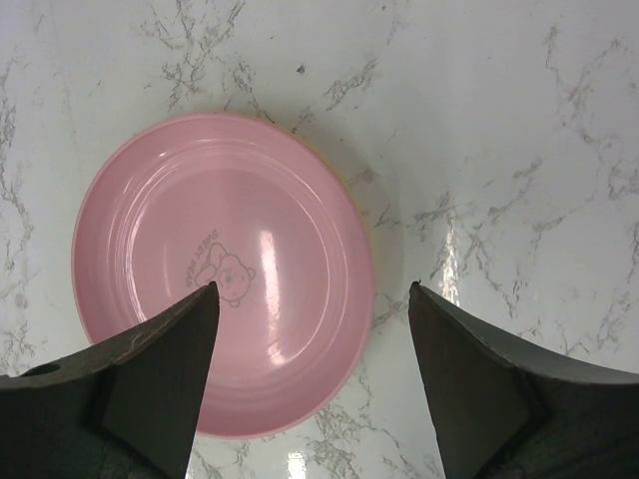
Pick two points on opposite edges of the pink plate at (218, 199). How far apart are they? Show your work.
Actual size ≈ 19.3 cm
Edge pixels: (105, 166), (351, 370)
Size in the image = √((351 − 105)² + (370 − 166)²) = 320 px
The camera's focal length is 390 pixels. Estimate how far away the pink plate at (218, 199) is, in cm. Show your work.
Distance = focal length × actual size / size in the image = 390 × 19.3 / 320 = 23.5 cm
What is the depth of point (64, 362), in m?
0.081
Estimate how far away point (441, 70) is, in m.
0.223
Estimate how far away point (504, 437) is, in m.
0.073
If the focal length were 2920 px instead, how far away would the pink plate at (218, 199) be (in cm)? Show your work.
Distance = focal length × actual size / size in the image = 2920 × 19.3 / 320 = 176.1 cm
